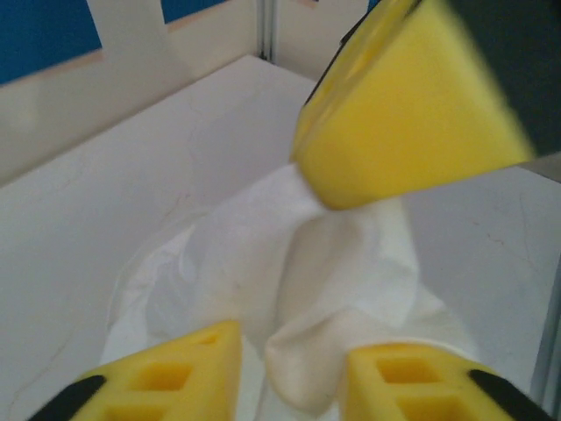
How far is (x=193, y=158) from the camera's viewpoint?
0.566 metres

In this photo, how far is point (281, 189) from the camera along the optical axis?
7.6 centimetres

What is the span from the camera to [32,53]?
463mm

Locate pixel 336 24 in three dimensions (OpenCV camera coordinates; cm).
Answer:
(11.5, -38.7, 71.4)

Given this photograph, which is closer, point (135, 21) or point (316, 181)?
point (316, 181)

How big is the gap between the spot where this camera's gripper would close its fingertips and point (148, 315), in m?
0.343

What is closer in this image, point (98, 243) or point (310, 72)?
point (98, 243)

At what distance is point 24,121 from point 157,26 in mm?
266

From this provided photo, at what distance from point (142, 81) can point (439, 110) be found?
0.663 m

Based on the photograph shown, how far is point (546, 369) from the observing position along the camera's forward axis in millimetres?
369

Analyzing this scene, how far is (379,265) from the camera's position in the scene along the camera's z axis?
0.256 feet

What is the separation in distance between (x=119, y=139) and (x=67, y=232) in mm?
200

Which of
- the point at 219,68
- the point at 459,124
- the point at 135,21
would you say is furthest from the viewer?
the point at 219,68

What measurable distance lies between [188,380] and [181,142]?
568mm

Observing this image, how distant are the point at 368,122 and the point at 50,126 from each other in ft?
1.982

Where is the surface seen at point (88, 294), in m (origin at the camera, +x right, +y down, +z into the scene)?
(-0.227, 0.099, 0.403)

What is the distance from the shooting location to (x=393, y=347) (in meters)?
0.074

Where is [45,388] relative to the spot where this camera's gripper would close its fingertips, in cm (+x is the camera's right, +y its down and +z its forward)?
(-23.4, 14.1, 24.3)

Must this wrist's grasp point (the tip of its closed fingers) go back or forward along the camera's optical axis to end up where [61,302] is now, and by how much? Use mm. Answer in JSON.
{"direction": "forward", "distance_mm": 302}

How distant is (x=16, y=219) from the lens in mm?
468

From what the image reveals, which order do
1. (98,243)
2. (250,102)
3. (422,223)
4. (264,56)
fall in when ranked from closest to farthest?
1. (98,243)
2. (422,223)
3. (250,102)
4. (264,56)

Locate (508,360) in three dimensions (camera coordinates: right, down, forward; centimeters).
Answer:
(25.1, 16.5, 37.5)

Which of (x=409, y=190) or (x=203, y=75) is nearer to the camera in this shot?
(x=409, y=190)

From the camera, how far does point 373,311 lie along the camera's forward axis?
7.9cm

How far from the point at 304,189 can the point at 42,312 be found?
43.3cm

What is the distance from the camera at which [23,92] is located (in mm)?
475

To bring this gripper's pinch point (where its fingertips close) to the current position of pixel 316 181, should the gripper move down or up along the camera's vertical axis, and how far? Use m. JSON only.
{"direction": "up", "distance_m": 0.041}
